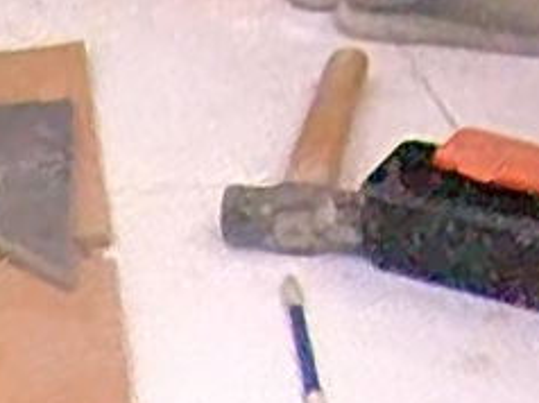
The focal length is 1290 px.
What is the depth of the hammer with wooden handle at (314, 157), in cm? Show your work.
Edge pixels: (338, 48), (338, 254)
Actual span: about 15.6 cm
Span in pixels = 254 - 48 = 206 px
Distance from the camera = focal length * actual span / span in pixels = 1290 * 15.6 / 206 = 97.7 cm
